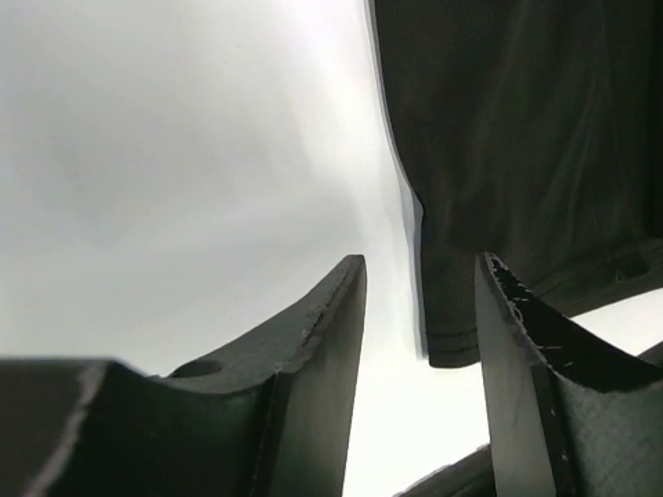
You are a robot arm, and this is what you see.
> Is the black cloth @ column 595, row 36 at a distance of less than 53 millimetres from the tips of the gripper fingers? Yes or no?
no
